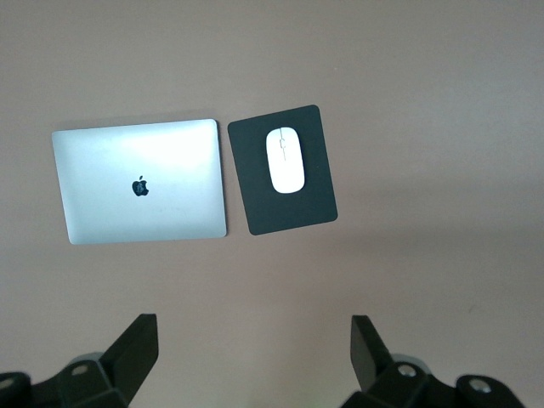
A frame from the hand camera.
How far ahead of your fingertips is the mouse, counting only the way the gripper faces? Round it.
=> Approximately 0.41 m
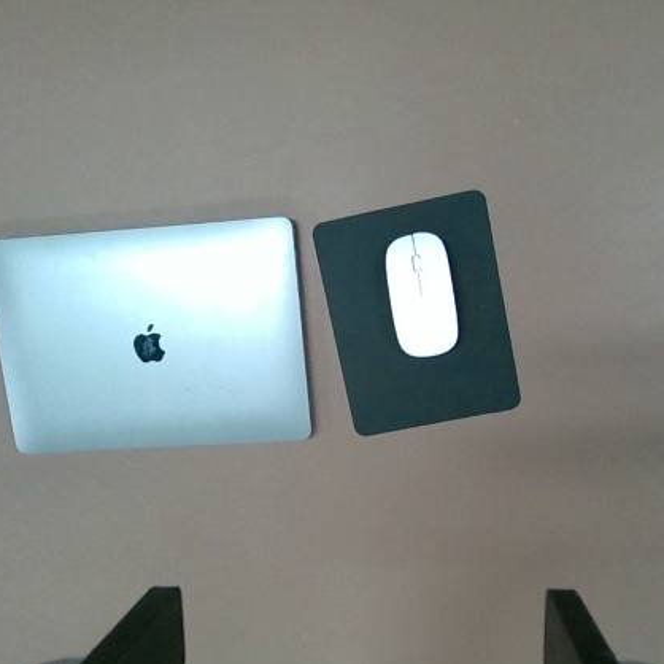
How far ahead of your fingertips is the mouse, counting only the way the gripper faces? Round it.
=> Approximately 0.41 m
